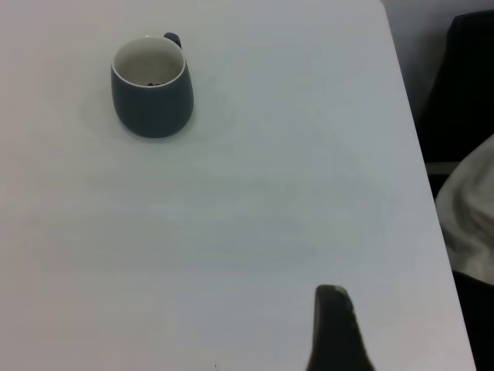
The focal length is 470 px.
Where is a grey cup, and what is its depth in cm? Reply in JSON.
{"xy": [136, 86], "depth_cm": 49.0}
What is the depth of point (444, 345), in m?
0.452
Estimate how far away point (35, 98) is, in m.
0.573
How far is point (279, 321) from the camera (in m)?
0.455
